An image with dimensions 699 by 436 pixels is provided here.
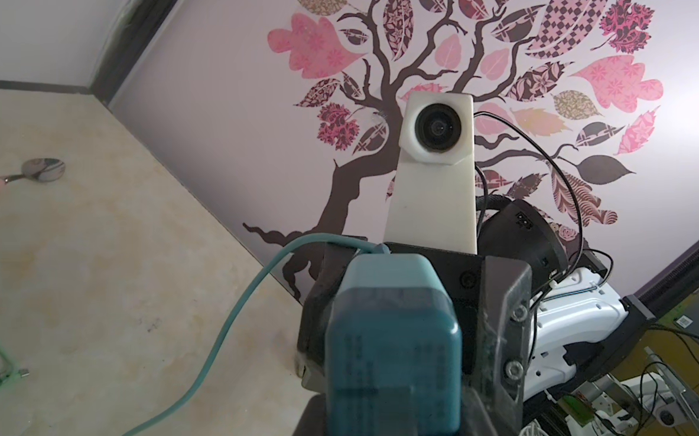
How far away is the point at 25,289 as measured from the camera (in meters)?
0.459

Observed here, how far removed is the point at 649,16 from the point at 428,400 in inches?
32.58

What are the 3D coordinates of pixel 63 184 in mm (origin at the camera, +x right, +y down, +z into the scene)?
(-399, -46, 595)

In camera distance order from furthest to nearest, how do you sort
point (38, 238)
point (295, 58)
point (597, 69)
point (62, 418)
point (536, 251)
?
point (295, 58)
point (597, 69)
point (38, 238)
point (62, 418)
point (536, 251)

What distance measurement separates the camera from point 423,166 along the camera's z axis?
0.647 feet

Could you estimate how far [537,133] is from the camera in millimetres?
710

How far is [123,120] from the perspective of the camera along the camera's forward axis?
885 millimetres

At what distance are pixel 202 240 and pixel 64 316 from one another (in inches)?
10.70

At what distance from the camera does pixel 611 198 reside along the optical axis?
704 millimetres

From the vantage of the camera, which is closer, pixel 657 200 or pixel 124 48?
pixel 657 200

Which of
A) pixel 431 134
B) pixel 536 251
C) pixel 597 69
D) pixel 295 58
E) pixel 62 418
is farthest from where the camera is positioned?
pixel 295 58

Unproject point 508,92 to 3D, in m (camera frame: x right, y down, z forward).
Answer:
(0.299, -0.222, 0.706)

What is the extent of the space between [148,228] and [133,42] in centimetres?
38.9

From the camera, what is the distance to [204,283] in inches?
25.85

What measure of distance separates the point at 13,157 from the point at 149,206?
17.8 cm

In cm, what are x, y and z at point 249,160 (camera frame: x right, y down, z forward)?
(-20.5, -11.7, 84.8)

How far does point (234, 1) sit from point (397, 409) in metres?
0.863

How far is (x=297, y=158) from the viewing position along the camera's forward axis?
32.51 inches

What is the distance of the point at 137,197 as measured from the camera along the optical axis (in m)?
0.682

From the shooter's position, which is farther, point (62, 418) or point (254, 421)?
point (254, 421)

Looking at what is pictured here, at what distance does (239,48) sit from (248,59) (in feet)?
0.088

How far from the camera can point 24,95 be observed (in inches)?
26.11
